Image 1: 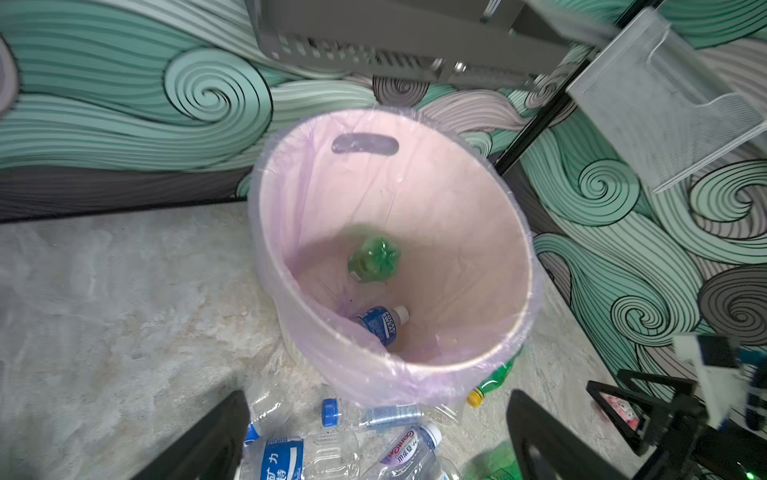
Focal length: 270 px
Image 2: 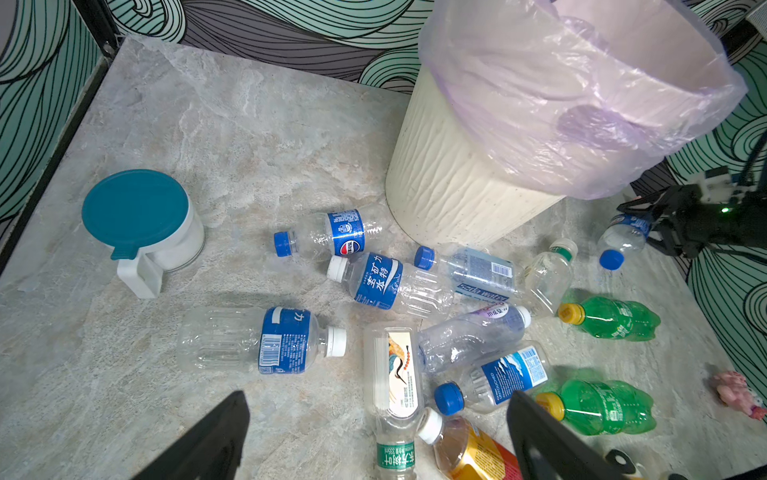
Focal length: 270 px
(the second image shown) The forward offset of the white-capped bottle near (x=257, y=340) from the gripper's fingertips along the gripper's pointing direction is 15 cm.
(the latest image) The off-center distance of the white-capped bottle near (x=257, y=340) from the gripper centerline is 12 cm to the left.
